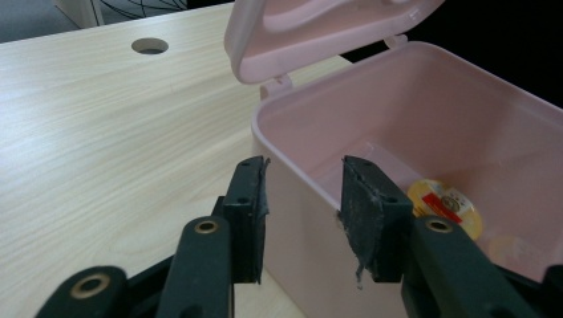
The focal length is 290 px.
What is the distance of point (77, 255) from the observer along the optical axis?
205mm

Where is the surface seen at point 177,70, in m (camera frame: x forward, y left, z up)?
(0.383, 0.139, 0.118)

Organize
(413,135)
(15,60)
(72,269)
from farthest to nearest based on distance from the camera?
(15,60) → (413,135) → (72,269)

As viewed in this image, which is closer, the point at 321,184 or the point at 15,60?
the point at 321,184

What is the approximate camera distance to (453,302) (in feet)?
0.17

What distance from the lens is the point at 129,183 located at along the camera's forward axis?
0.25 metres

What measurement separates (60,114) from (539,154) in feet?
1.45

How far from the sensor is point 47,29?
4.749 feet

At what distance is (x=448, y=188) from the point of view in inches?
11.71

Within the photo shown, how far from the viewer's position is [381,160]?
0.33 m

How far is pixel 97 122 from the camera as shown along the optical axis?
294mm

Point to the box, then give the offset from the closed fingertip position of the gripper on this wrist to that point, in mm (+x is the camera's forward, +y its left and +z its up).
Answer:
(424, 125), offset (184, -138, 43)

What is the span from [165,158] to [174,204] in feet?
0.18

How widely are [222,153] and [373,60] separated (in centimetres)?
16.8

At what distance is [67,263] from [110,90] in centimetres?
20.6

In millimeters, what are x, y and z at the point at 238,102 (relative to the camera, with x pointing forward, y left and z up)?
(360, 54, 71)

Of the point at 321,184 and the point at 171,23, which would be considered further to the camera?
the point at 171,23

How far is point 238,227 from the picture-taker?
7.4 centimetres
